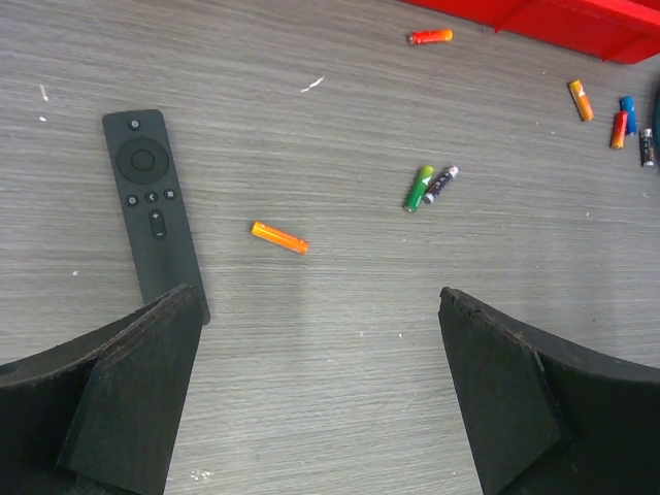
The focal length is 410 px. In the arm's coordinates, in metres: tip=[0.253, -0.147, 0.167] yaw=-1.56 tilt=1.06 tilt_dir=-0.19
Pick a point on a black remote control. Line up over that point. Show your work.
Black remote control: pixel (153, 211)
Spot straight below the gripper: (251, 304)
Error right in the image ≈ -0.067 m
Error up in the image ≈ 0.060 m
Image right, in the arm's axes = (cos(yaw), sin(yaw)) = (cos(-1.56), sin(-1.56)) = (0.011, -1.000)
Image up, in the arm's axes = (-sin(yaw), cos(yaw)) = (1.000, 0.011)
Move = error right * image right + error up * image up = -0.067 * (0.011, -1.000) + 0.060 * (1.000, 0.011) = (0.059, 0.068) m
New position = tip + move = (0.253, -0.147) + (0.059, 0.068) = (0.312, -0.079) m
Length of the move = sqrt(0.059^2 + 0.068^2) = 0.090 m
Already lined up (within 0.02 m)? 0.090 >= 0.02, so no
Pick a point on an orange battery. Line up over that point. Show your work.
Orange battery: pixel (279, 237)
Spot straight below the gripper: (251, 304)
Error right in the image ≈ 0.018 m
Error up in the image ≈ 0.048 m
Image right, in the arm's axes = (cos(yaw), sin(yaw)) = (cos(-1.56), sin(-1.56)) = (0.011, -1.000)
Image up, in the arm's axes = (-sin(yaw), cos(yaw)) = (1.000, 0.011)
Move = error right * image right + error up * image up = 0.018 * (0.011, -1.000) + 0.048 * (1.000, 0.011) = (0.048, -0.017) m
New position = tip + move = (0.253, -0.147) + (0.048, -0.017) = (0.301, -0.164) m
Length of the move = sqrt(0.048^2 + (-0.017)^2) = 0.051 m
Already lined up (within 0.02 m)? 0.051 >= 0.02, so no
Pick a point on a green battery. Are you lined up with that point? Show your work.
Green battery: pixel (419, 188)
Spot straight below the gripper: (251, 304)
Error right in the image ≈ 0.134 m
Error up in the image ≈ 0.097 m
Image right, in the arm's axes = (cos(yaw), sin(yaw)) = (cos(-1.56), sin(-1.56)) = (0.011, -1.000)
Image up, in the arm's axes = (-sin(yaw), cos(yaw)) = (1.000, 0.011)
Move = error right * image right + error up * image up = 0.134 * (0.011, -1.000) + 0.097 * (1.000, 0.011) = (0.098, -0.133) m
New position = tip + move = (0.253, -0.147) + (0.098, -0.133) = (0.351, -0.280) m
Length of the move = sqrt(0.098^2 + (-0.133)^2) = 0.165 m
Lined up (within 0.02 m)? 0.165 >= 0.02, so no
